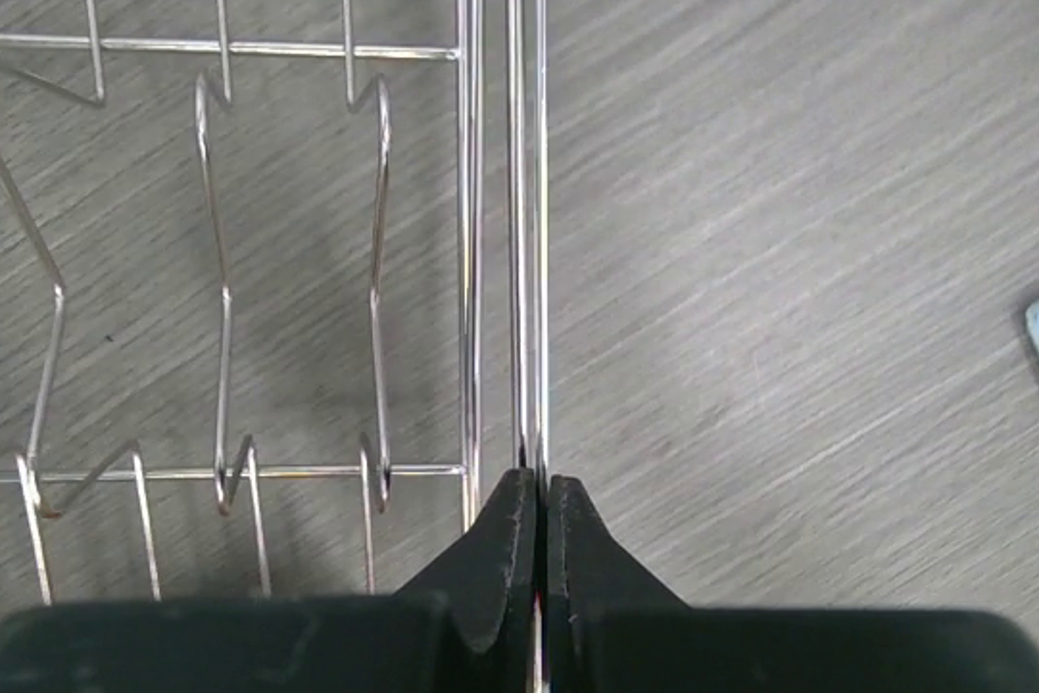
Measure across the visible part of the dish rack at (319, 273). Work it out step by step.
True span ≈ 12.5 cm
Opposite edges: (41, 273), (483, 273)
Span in pixels = 483 - 41 = 442 px
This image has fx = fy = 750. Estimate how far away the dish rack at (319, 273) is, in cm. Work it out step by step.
Distance = focal length · true span / span in pixels = 750 · 12.5 / 442 = 21.2 cm
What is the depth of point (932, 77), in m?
0.225
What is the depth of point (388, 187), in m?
0.217
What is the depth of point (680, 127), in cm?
22.1
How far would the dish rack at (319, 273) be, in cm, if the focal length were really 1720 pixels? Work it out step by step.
Distance = focal length · true span / span in pixels = 1720 · 12.5 / 442 = 48.6 cm
